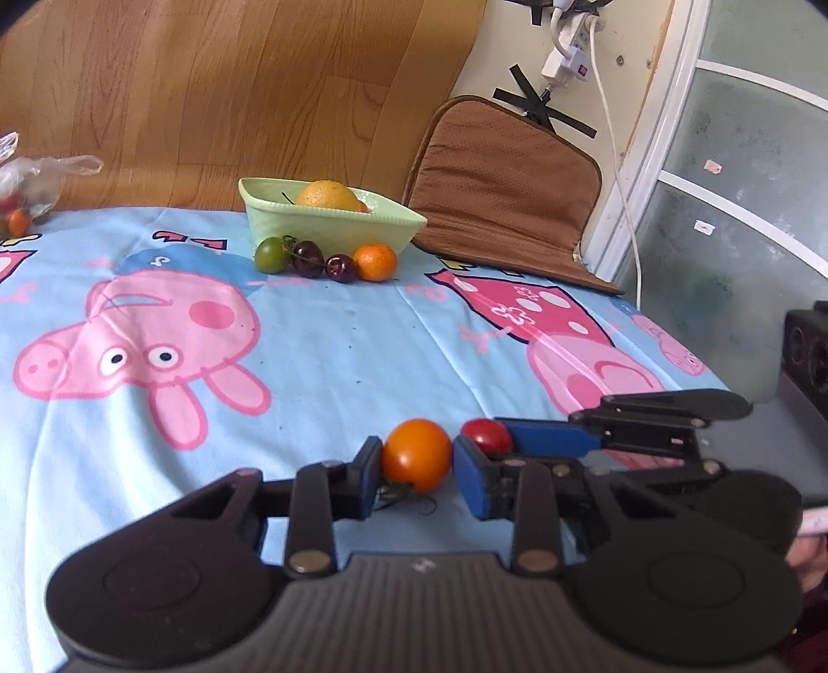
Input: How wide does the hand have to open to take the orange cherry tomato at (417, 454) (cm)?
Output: 2.8 cm
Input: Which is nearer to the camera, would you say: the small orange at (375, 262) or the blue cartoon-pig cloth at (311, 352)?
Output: The blue cartoon-pig cloth
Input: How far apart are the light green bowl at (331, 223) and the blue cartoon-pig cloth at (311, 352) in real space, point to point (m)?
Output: 0.134 m
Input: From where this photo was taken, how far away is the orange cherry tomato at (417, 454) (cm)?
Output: 14.4 cm
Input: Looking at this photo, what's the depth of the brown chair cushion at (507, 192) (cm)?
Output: 58.4 cm
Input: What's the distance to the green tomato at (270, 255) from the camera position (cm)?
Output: 27.8 cm
